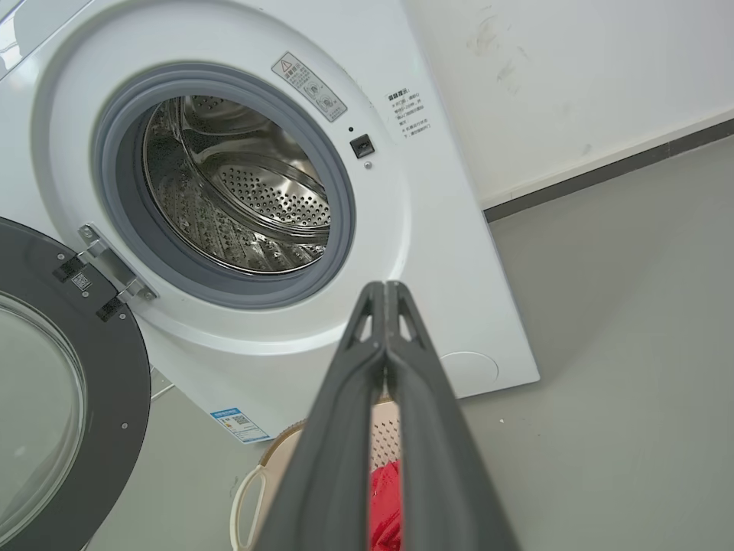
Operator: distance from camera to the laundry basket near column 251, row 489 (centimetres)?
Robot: 55.8 cm
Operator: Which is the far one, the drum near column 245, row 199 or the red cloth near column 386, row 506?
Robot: The drum
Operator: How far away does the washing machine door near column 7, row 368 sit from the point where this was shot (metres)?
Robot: 0.437 m
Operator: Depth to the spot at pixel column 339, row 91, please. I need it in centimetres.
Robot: 40.2 cm
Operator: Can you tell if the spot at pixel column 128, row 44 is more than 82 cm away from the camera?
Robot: No
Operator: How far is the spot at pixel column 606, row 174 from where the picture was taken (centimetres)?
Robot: 98.6 cm
